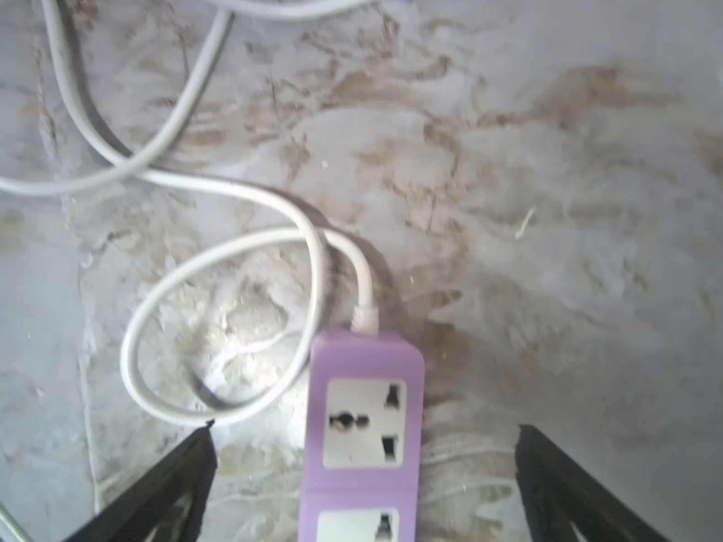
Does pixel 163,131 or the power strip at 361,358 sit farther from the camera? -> Probably pixel 163,131.
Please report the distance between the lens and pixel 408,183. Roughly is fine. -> About 16 centimetres.
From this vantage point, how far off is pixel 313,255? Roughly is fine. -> About 16 centimetres.
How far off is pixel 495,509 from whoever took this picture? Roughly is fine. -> The camera is 15 centimetres from pixel 495,509.
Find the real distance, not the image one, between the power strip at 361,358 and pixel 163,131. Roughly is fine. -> Approximately 17 centimetres.
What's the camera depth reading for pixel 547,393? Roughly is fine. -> Maybe 15 centimetres.
